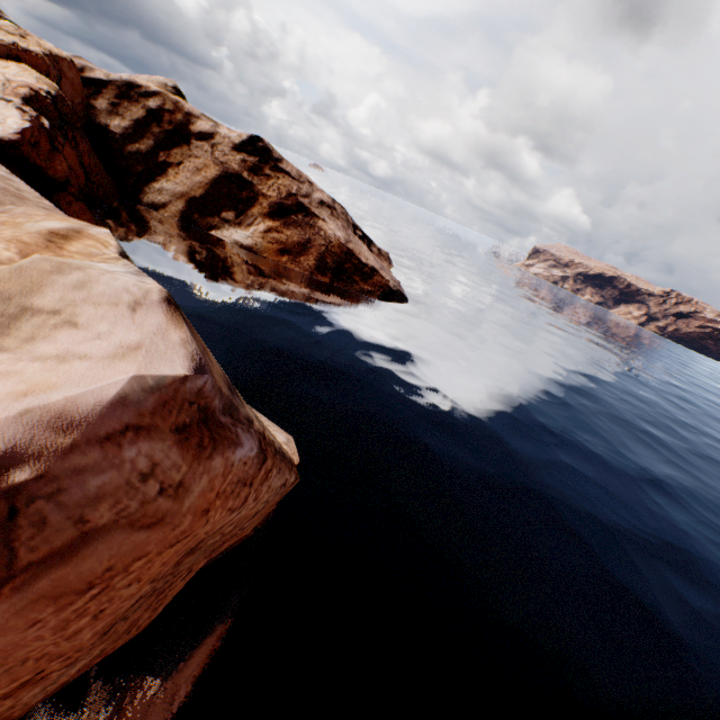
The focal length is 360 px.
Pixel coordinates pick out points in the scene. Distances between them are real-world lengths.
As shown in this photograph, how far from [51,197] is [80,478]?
29275mm

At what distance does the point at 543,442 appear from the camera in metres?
23.6

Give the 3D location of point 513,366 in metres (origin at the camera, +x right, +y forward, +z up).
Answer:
(14.97, 35.09, -0.60)

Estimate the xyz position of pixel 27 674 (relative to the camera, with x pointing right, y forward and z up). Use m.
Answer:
(-3.92, 4.24, -3.71)

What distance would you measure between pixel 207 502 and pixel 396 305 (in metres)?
34.6

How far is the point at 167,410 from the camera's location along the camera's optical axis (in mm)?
4191

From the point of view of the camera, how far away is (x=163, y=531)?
4324 mm

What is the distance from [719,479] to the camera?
97.3ft

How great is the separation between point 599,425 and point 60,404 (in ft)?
116

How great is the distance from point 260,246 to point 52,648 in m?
34.5

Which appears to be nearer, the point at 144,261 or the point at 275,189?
the point at 144,261

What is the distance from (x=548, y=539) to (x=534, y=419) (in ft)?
38.8

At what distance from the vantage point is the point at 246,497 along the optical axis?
584cm

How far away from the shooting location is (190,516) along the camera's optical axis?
455 centimetres

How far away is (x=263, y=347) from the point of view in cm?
2066

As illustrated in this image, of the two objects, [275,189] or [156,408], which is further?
[275,189]

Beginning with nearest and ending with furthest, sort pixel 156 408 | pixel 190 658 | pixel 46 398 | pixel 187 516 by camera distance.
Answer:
pixel 46 398
pixel 156 408
pixel 187 516
pixel 190 658

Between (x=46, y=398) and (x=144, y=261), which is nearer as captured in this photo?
(x=46, y=398)

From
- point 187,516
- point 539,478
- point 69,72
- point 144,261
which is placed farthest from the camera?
point 69,72

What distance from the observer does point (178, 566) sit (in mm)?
5383

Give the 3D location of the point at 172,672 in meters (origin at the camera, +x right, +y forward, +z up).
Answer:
(-4.04, 7.76, -6.73)

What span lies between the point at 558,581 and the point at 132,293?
17.0 meters

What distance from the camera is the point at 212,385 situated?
4.79m
